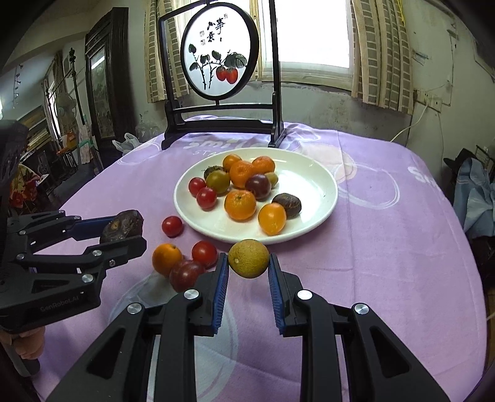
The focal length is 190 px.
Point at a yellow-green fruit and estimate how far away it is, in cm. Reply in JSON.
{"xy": [248, 256], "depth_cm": 10.9}
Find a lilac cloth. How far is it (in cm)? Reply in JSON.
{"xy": [392, 247], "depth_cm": 20.3}
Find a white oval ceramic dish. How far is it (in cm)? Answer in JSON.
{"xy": [303, 177], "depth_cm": 33.1}
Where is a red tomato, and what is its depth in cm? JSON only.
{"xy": [172, 226], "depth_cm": 24.7}
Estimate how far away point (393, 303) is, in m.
0.148
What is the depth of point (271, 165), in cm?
32.4
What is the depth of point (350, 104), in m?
0.807
